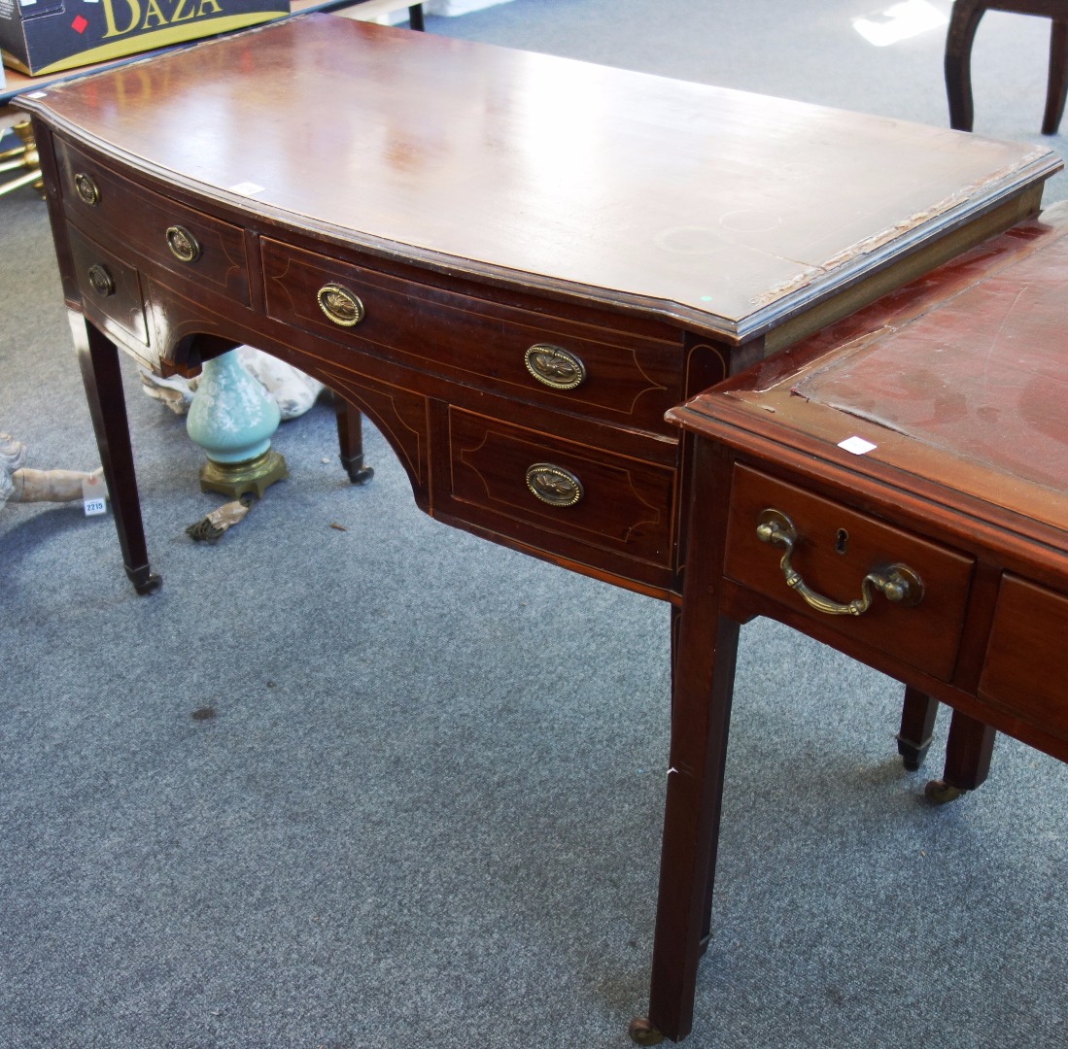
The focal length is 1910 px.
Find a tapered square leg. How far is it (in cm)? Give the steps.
Location: (114, 446)
Opposite edges: (77, 312), (146, 593)
Span in pixels = √((146 − 77)² + (593 − 312)²) = 289 px
True span ≈ 44.1 cm
Distance = focal length × true span ÷ span in pixels = 1910 × 44.1 ÷ 289 = 291.5 cm
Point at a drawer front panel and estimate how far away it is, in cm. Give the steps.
Location: (481, 339)
Opposite edges: (266, 279), (679, 397)
Span in pixels = √((679 − 266)² + (397 − 279)²) = 430 px
True span ≈ 47.0 cm
Distance = focal length × true span ÷ span in pixels = 1910 × 47.0 ÷ 430 = 208.8 cm
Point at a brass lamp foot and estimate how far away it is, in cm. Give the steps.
Location: (244, 475)
Opposite edges: (201, 483), (287, 468)
Span in pixels = √((287 − 201)² + (483 − 468)²) = 87 px
True span ≈ 15.1 cm
Distance = focal length × true span ÷ span in pixels = 1910 × 15.1 ÷ 87 = 331.5 cm
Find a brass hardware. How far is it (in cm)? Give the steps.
Location: (880, 581)
Opposite edges: (756, 536), (916, 604)
Span in pixels = √((916 − 756)² + (604 − 536)²) = 174 px
True span ≈ 16.5 cm
Distance = focal length × true span ÷ span in pixels = 1910 × 16.5 ÷ 174 = 181.1 cm
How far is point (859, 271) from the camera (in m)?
2.008
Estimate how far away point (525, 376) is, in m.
2.087
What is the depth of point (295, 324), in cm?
230.9
